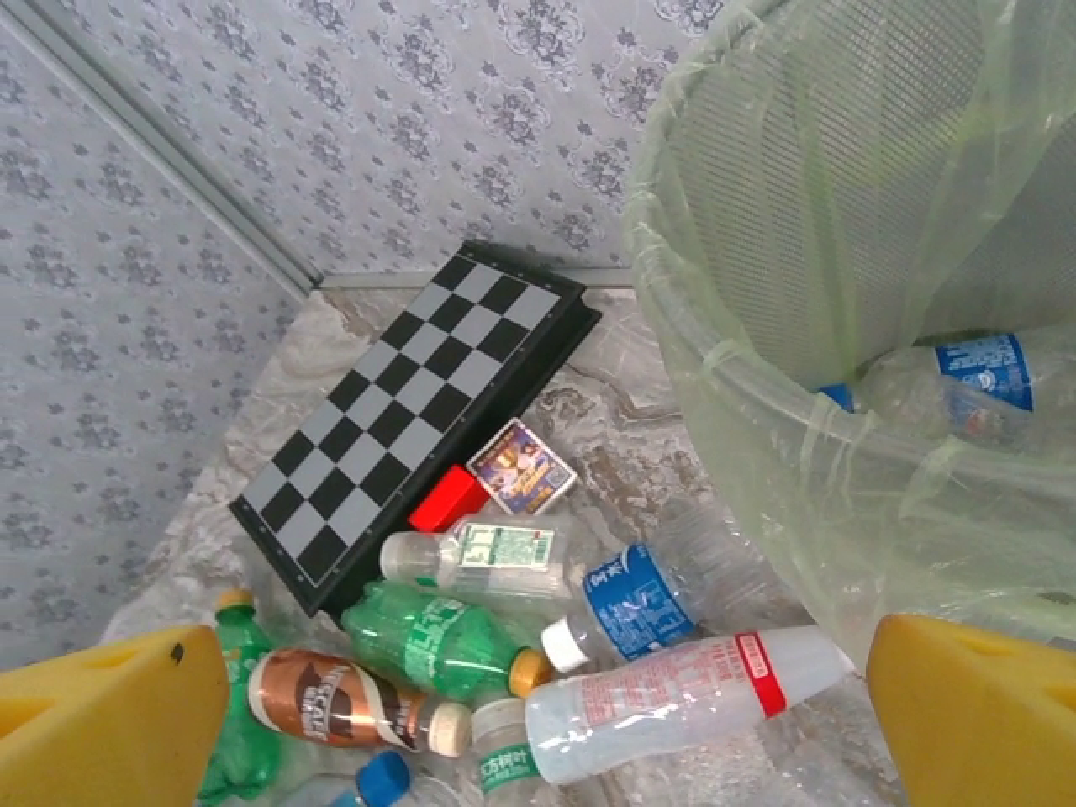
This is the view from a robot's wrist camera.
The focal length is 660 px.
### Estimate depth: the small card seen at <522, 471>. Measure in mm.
530mm

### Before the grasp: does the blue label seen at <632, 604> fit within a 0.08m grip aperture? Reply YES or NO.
YES

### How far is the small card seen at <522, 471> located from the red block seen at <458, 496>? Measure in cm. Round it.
6cm

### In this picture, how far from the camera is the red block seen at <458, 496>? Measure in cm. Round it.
53cm

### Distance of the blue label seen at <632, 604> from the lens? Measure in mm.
389mm

